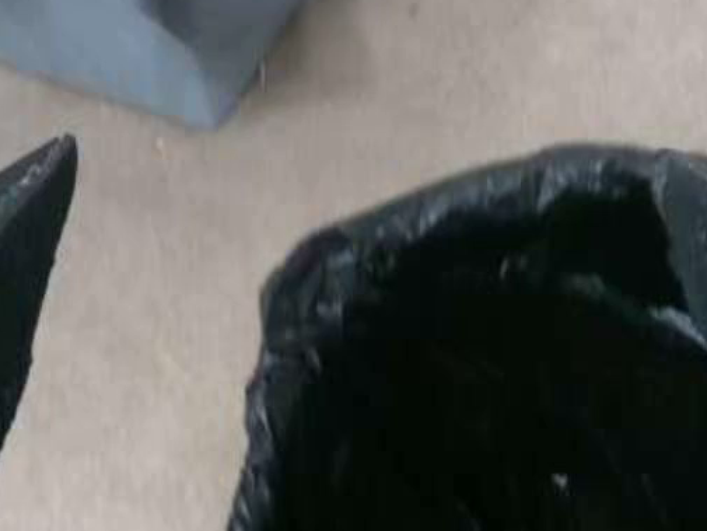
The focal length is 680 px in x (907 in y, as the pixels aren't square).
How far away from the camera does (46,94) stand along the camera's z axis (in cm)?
77.9

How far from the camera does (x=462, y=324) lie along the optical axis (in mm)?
324

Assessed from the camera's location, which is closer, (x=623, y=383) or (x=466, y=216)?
(x=466, y=216)

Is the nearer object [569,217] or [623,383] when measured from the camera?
[569,217]

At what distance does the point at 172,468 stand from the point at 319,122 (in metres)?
0.298

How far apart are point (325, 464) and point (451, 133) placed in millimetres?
426

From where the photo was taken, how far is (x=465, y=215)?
28.1 cm

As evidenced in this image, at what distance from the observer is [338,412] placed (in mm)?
286

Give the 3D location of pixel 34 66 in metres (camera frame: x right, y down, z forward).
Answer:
(-0.379, -0.175, 0.772)

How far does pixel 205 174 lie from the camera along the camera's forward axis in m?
0.685

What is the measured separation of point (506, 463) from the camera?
0.414 m

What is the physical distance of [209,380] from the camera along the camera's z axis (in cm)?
57.1

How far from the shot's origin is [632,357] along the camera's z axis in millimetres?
337

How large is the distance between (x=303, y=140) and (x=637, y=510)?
1.322ft

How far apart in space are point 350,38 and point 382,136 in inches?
4.92

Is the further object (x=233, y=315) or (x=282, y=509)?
(x=233, y=315)

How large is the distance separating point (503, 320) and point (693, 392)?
0.278 ft

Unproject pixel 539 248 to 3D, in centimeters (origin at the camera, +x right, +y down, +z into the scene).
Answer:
(7.8, -0.6, 30.1)

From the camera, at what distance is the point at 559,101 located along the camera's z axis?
66.8cm

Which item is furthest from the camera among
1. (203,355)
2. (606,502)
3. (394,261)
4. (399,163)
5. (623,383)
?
(399,163)

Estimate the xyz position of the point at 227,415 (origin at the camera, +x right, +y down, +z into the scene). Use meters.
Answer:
(-0.102, 0.090, 0.555)

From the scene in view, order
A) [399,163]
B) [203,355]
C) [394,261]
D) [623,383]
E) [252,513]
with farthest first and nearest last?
[399,163] → [203,355] → [623,383] → [394,261] → [252,513]

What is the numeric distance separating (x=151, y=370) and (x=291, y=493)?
35.9 cm
